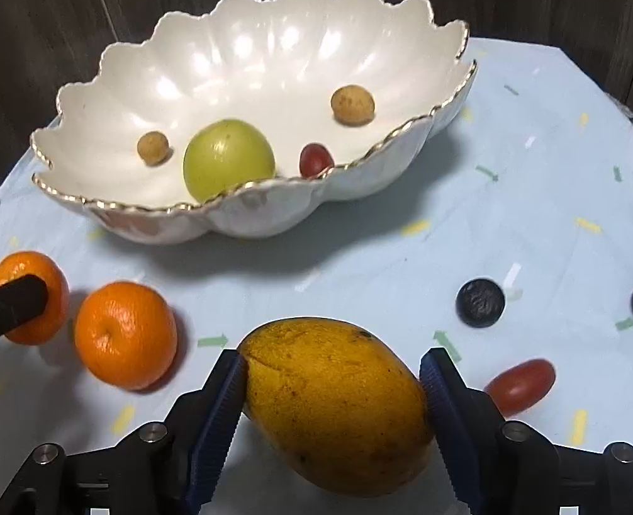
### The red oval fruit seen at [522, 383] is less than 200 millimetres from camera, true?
yes

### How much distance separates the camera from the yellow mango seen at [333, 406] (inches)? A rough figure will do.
It's about 4 inches away.

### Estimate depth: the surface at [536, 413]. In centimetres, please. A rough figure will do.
Maybe 12 centimetres.

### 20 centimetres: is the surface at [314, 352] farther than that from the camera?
no

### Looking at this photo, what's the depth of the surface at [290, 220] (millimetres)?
158 millimetres or so.

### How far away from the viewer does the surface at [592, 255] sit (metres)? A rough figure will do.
Around 0.16 metres.

